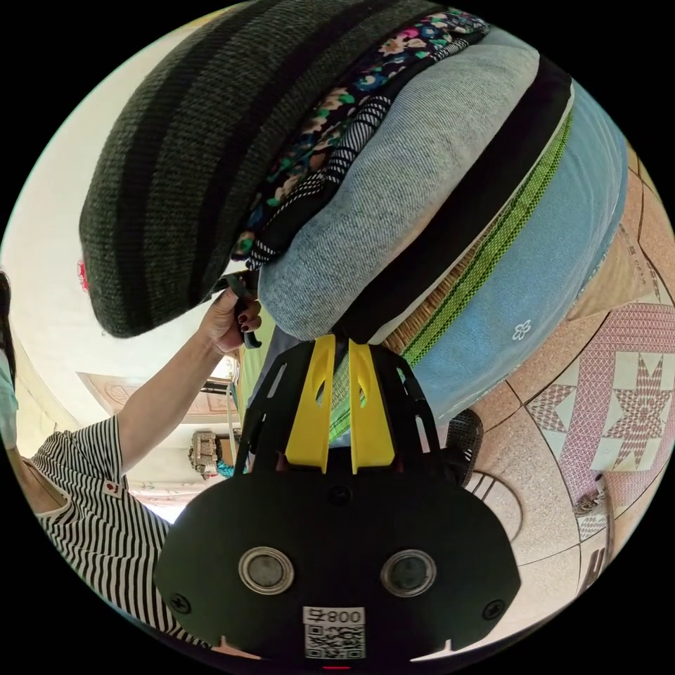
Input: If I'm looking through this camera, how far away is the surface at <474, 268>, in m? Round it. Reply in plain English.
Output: The surface at <474, 268> appears at a camera distance of 0.13 metres.
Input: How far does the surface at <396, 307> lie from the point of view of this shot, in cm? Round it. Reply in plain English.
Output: Along the camera's viewing axis, the surface at <396, 307> is 15 centimetres out.
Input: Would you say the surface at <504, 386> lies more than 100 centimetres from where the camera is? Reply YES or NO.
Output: NO.
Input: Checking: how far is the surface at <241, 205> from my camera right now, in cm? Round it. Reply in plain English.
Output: The surface at <241, 205> appears at a camera distance of 8 centimetres.
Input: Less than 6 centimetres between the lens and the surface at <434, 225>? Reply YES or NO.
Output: NO.
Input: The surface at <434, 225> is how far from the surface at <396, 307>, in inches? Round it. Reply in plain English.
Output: The surface at <396, 307> and the surface at <434, 225> are 3 inches apart.
